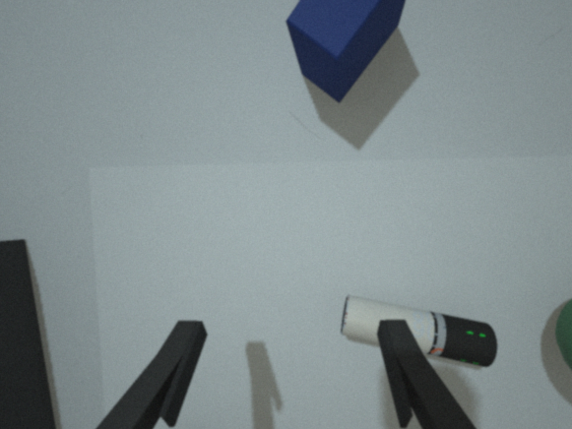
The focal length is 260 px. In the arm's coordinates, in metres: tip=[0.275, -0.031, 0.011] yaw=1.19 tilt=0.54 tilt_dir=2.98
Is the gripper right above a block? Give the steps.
Block: pixel (340, 38)
Where the gripper would land: (305, 297)
Offset right in the picture: about 0.022 m
Offset up in the picture: about 0.115 m
Picture right, in the arm's axes = (cos(yaw), sin(yaw)) = (cos(1.19), sin(1.19)) = (0.372, 0.928)
Picture up, in the arm's axes = (-sin(yaw), cos(yaw)) = (-0.928, 0.372)
Move = offset right * picture right + offset up * picture up = 0.022 * (0.372, 0.928) + 0.115 * (-0.928, 0.372) = (-0.099, 0.063) m
Target = tip + move = (0.275, -0.031) + (-0.099, 0.063) = (0.176, 0.032) m
Distance to move = sqrt((-0.099)^2 + 0.063^2) = 0.117 m
Lined up (within 0.02 m)? 0.117 >= 0.02, so no
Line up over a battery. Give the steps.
Battery: pixel (425, 329)
Where the gripper would land: (305, 297)
Offset right in the picture: about 0.061 m
Offset up in the picture: about -0.007 m
Picture right, in the arm's axes = (cos(yaw), sin(yaw)) = (cos(1.19), sin(1.19)) = (0.372, 0.928)
Picture up, in the arm's axes = (-sin(yaw), cos(yaw)) = (-0.928, 0.372)
Move = offset right * picture right + offset up * picture up = 0.061 * (0.372, 0.928) + (-0.007) * (-0.928, 0.372) = (0.029, 0.054) m
Target = tip + move = (0.275, -0.031) + (0.029, 0.054) = (0.304, 0.023) m
Distance to move = sqrt(0.029^2 + 0.054^2) = 0.061 m
Lined up before the move (within 0.02 m)? 0.061 >= 0.02, so no
